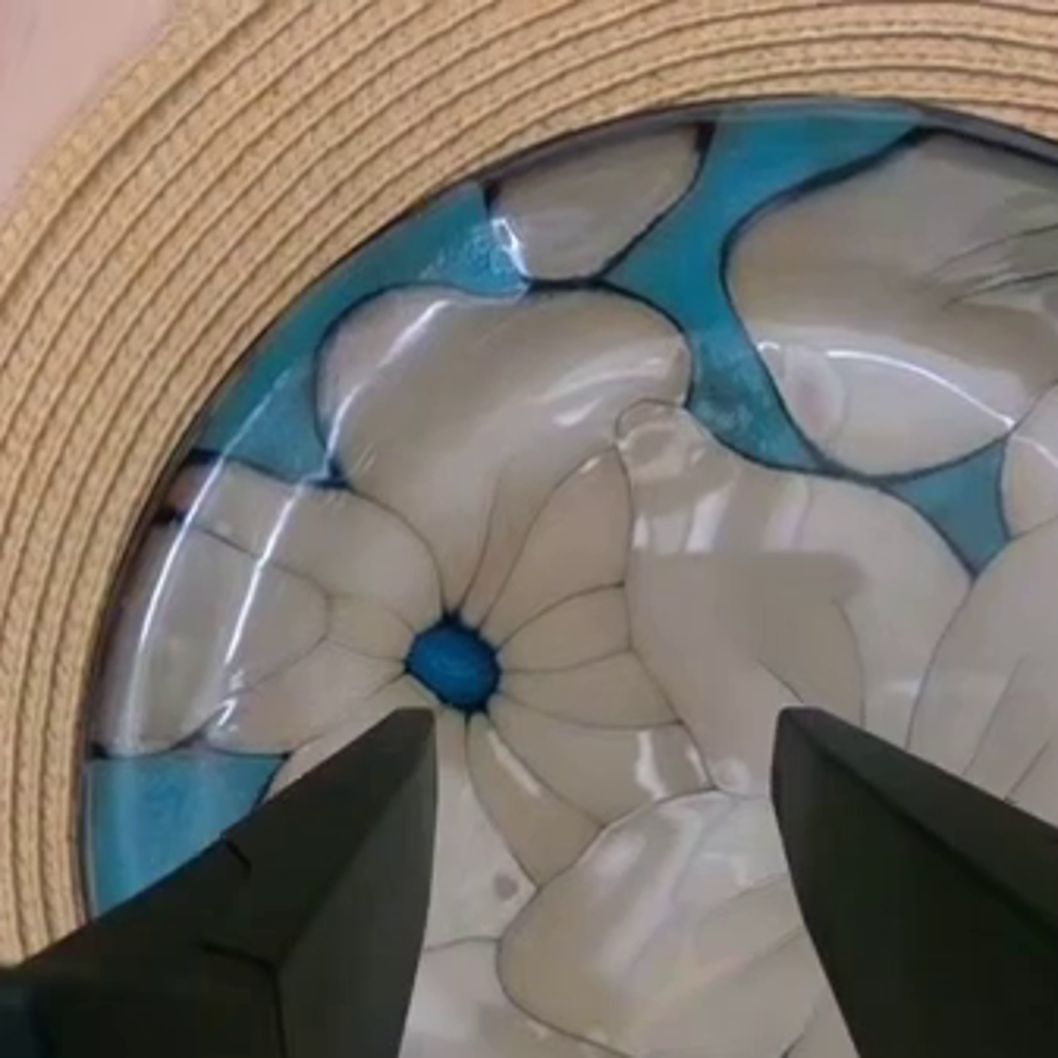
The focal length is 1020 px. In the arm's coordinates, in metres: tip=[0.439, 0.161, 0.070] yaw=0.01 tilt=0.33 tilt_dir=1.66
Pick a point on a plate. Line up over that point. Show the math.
Plate: at (798, 406)
Where the gripper would land: (581, 675)
Error right in the picture ~ 0.034 m
Error up in the picture ~ 0.044 m
Picture right, in the arm's axes = (cos(yaw), sin(yaw)) = (cos(0.01), sin(0.01)) = (1.000, 0.010)
Picture up, in the arm's axes = (-sin(yaw), cos(yaw)) = (-0.010, 1.000)
Move = error right * picture right + error up * picture up = 0.034 * (1.000, 0.010) + 0.044 * (-0.010, 1.000) = (0.034, 0.044) m
Goal = tip + move = (0.439, 0.161) + (0.034, 0.044) = (0.473, 0.205) m
Distance to move = sqrt(0.034**2 + 0.044**2) = 0.056 m
Lined up already (within 0.02 m)? 0.056 >= 0.02, so no
